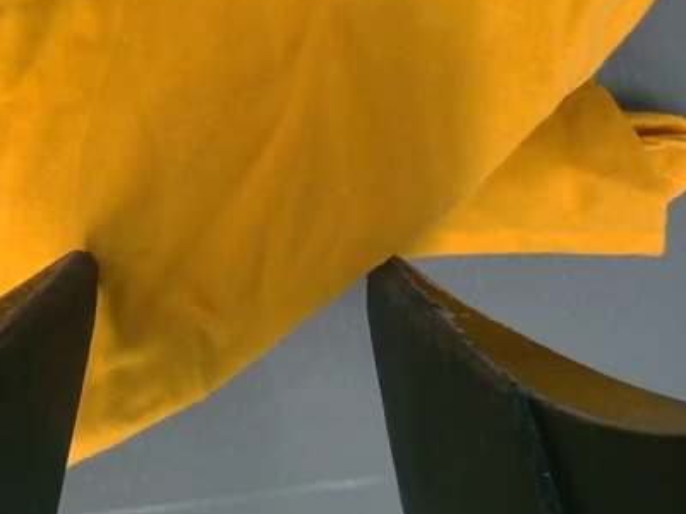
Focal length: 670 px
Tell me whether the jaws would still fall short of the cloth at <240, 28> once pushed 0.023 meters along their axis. Yes
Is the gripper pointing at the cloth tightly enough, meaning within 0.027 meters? No
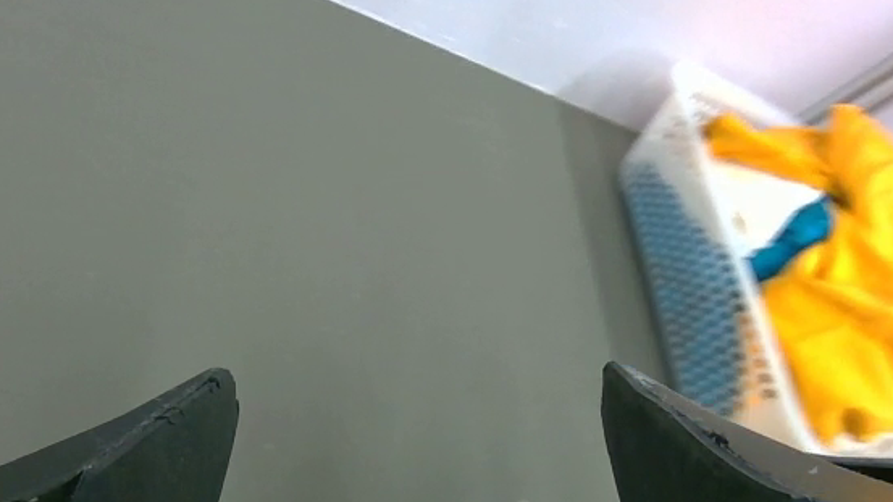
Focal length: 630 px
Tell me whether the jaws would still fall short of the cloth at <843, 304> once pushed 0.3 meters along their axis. No
